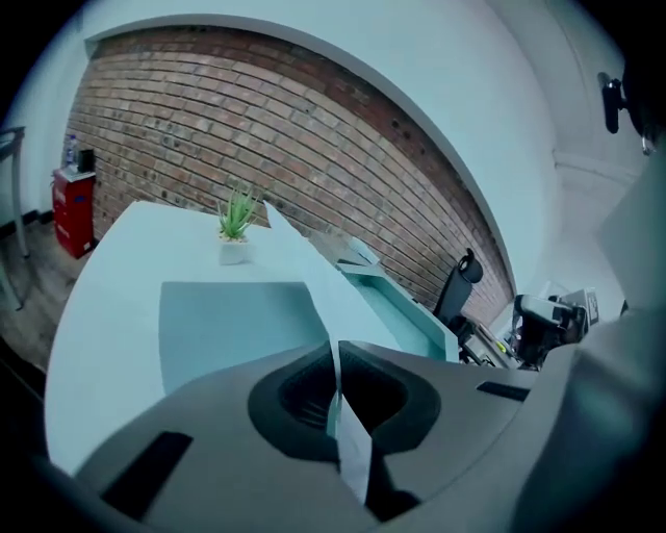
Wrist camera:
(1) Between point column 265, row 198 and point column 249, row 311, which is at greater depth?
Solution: Point column 265, row 198 is the farther one.
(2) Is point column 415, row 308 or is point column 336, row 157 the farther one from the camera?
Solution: point column 336, row 157
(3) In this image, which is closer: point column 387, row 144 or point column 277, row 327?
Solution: Point column 277, row 327 is nearer the lens.
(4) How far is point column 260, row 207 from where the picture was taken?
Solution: I'd estimate 24.0 inches.
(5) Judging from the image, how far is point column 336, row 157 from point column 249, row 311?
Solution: roughly 25.5 inches
